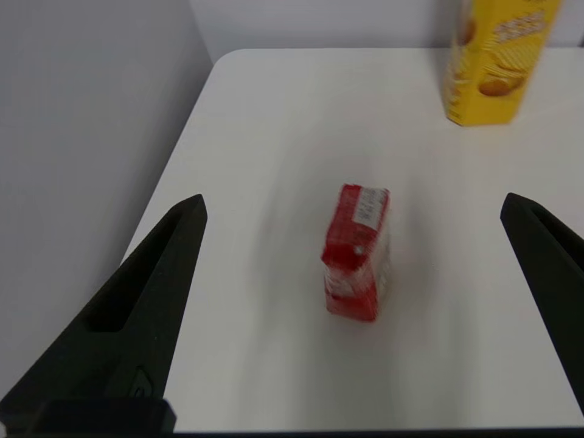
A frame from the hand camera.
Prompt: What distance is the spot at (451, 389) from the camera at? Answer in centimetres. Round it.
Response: About 22 cm.

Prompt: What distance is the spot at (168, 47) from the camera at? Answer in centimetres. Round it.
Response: About 40 cm.

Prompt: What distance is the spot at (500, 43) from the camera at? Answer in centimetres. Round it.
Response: About 27 cm.

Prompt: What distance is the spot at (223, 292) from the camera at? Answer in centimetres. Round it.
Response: About 29 cm.

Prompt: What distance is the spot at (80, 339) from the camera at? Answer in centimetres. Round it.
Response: About 8 cm.

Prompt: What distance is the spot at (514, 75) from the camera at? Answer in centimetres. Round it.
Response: About 28 cm.

